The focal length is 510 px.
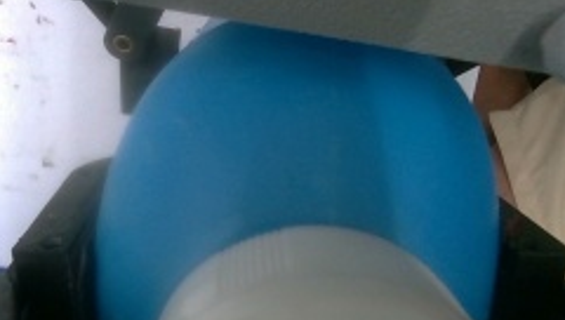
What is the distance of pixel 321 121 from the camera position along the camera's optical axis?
0.07 m

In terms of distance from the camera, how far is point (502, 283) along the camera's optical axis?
0.09 metres

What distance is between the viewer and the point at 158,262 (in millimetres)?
71

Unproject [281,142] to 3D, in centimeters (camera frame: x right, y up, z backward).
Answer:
(0.0, 0.2, -7.1)

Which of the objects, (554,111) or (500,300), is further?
(554,111)

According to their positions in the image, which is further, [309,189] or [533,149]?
[533,149]

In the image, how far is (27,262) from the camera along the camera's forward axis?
2.80 inches

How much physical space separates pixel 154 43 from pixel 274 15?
0.07 metres

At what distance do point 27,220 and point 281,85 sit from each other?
31.5 cm

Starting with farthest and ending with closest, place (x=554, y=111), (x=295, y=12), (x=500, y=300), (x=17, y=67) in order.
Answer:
(x=554, y=111), (x=17, y=67), (x=500, y=300), (x=295, y=12)

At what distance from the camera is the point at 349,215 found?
0.229 ft

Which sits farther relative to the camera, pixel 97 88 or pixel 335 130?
pixel 97 88

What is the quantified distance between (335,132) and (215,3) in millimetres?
24

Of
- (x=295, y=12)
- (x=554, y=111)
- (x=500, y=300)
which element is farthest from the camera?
(x=554, y=111)

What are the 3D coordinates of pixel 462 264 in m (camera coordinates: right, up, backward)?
(0.026, -0.015, -0.078)

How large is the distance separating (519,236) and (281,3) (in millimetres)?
56

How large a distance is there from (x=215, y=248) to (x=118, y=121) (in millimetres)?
266

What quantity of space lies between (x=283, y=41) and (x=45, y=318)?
5.5cm

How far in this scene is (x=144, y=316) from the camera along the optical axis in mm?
71

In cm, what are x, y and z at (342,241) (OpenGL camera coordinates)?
(0.7, -1.0, -6.4)

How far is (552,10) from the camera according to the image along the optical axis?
0.08 m

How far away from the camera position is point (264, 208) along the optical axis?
68 mm

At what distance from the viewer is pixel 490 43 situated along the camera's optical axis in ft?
0.23
